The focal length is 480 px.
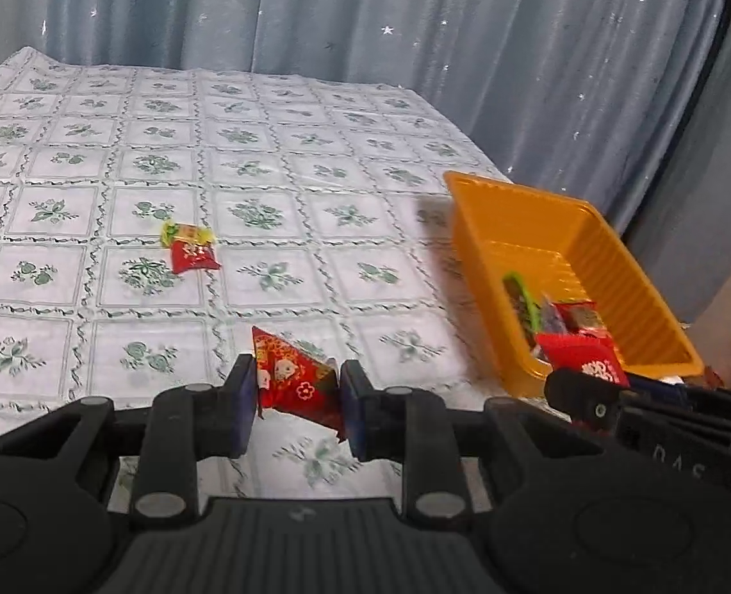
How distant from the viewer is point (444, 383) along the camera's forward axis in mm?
364

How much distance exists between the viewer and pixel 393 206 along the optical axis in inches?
21.01

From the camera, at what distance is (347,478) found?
286 mm

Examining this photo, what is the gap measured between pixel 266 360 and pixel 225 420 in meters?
0.052

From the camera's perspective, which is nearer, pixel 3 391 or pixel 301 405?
pixel 301 405

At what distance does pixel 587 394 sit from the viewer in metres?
0.176

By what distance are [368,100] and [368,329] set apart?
1.764 ft

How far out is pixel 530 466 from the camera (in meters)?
0.073

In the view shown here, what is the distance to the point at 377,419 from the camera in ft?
0.344

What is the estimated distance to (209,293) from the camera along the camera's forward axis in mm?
367

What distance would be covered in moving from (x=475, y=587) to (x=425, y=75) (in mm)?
1060

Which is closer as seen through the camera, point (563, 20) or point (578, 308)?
point (578, 308)

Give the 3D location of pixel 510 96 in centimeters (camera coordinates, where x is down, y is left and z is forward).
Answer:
(-45.9, -35.3, 102.1)

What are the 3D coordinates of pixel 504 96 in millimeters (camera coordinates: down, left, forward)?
(-462, -341, 1030)

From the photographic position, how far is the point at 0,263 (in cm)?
31.2

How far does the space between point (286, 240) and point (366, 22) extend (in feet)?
1.969

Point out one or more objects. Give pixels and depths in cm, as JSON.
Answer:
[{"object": "table", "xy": [25, 206], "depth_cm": 36.6}, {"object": "red pyramid-shaped packet", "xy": [291, 382], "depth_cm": 14.7}]

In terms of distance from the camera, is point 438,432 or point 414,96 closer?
point 438,432
